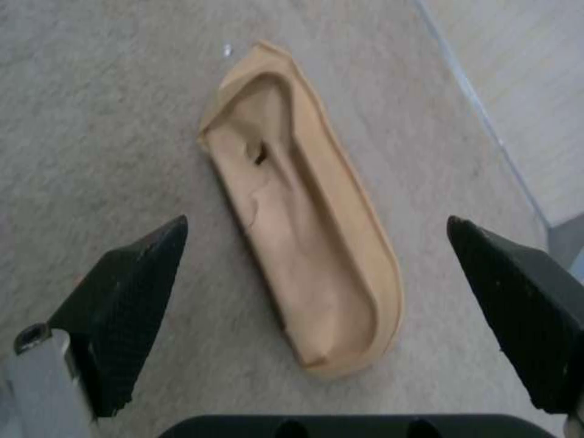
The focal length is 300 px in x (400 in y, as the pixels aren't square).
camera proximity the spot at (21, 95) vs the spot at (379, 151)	The spot at (21, 95).
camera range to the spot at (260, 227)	20.4 cm.
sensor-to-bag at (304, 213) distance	21.5 cm.
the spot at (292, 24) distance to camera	33.2 cm.
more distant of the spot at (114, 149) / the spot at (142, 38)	The spot at (142, 38).
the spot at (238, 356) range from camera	19.0 cm.
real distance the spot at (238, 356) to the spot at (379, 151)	25.3 cm.
